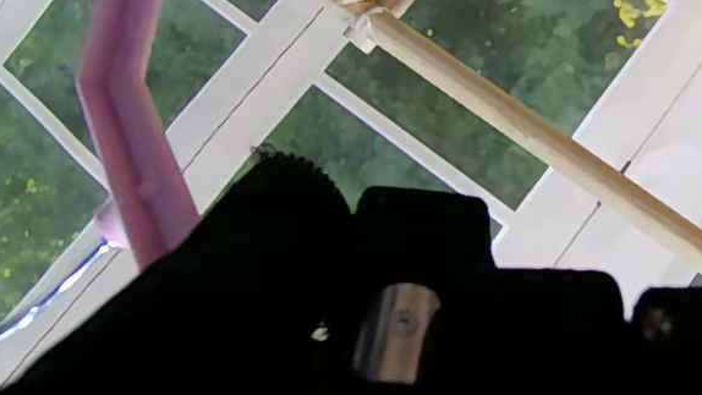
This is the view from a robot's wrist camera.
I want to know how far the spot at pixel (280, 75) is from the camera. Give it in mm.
602 mm
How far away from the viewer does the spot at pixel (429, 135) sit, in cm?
53.7 cm
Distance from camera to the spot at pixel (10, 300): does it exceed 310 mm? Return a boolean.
True
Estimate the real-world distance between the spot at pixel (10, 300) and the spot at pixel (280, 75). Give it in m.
0.314 m
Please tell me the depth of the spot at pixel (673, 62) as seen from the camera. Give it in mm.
478 mm
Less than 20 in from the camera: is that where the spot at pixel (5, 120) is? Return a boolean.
False
